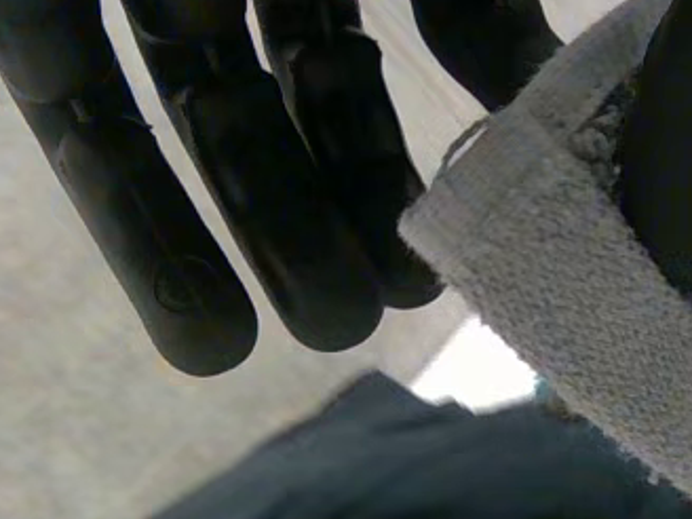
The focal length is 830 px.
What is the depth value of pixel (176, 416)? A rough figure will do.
Approx. 65 centimetres.

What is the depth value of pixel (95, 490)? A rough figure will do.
Approx. 64 centimetres.

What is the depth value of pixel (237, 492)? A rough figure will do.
Approx. 32 centimetres.

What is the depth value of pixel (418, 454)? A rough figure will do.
Approx. 29 centimetres.

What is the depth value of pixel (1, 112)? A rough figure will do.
Approx. 60 centimetres.

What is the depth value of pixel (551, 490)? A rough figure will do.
Approx. 28 centimetres.

